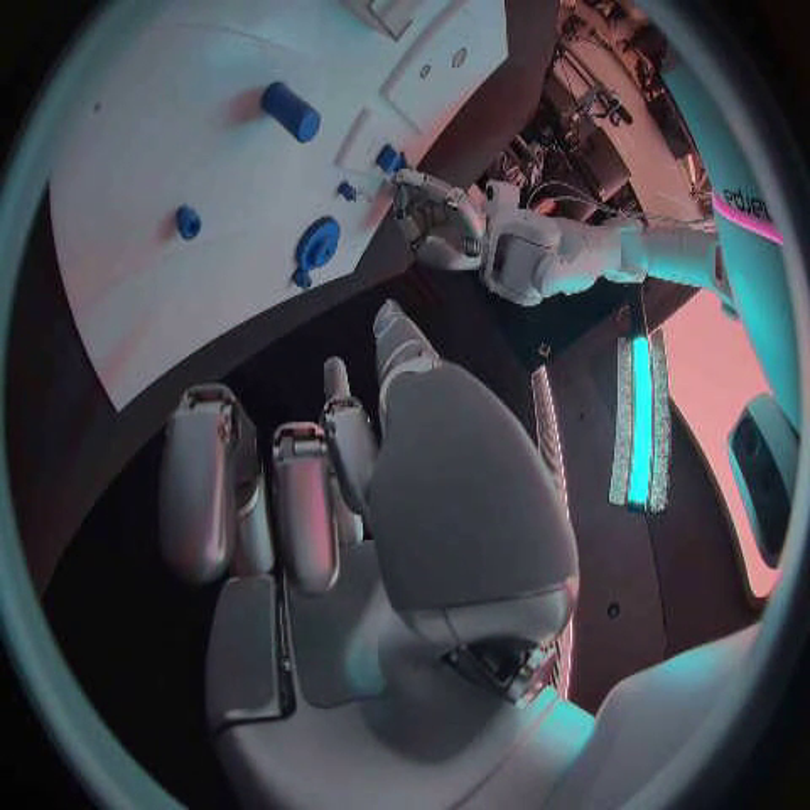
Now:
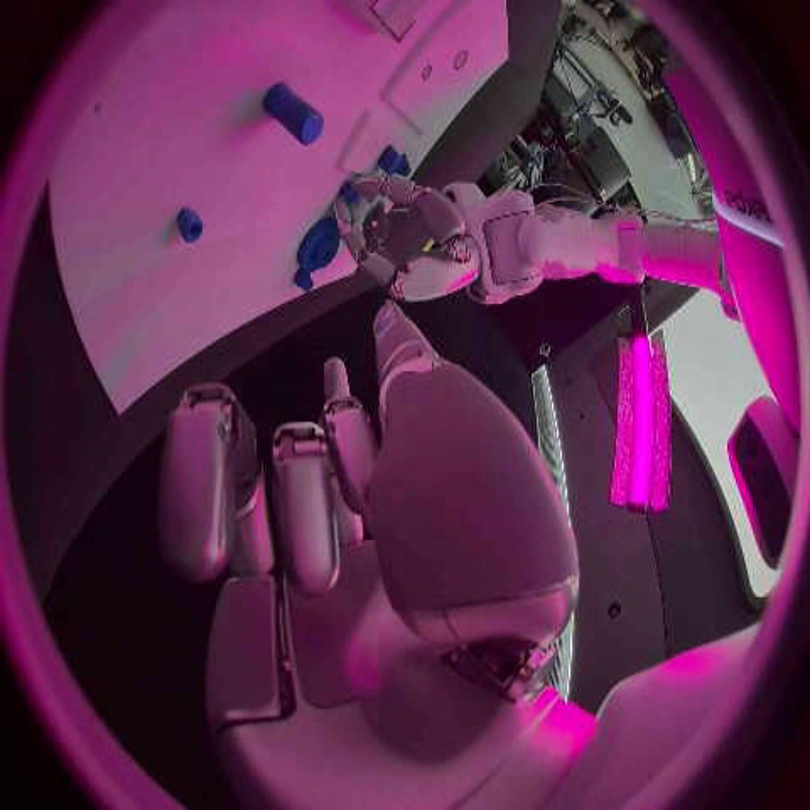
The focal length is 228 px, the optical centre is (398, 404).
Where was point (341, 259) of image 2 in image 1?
[340, 257]
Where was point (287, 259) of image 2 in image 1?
[286, 257]
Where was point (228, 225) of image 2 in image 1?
[227, 222]
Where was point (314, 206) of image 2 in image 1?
[313, 204]
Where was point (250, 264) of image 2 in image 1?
[249, 261]
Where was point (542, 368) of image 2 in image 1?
[542, 369]
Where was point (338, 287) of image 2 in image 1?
[337, 286]
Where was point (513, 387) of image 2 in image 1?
[513, 388]
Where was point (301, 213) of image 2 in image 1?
[300, 211]
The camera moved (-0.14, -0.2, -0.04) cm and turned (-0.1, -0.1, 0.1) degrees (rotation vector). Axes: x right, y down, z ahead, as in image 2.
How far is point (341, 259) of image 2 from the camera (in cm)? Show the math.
Same point in image 1: (340, 257)
Lens distortion: too large to triangulate
Depth ≈ 32.0 cm
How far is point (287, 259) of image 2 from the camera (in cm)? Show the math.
Same point in image 1: (286, 257)
Lens distortion: too large to triangulate
Depth ≈ 20.9 cm
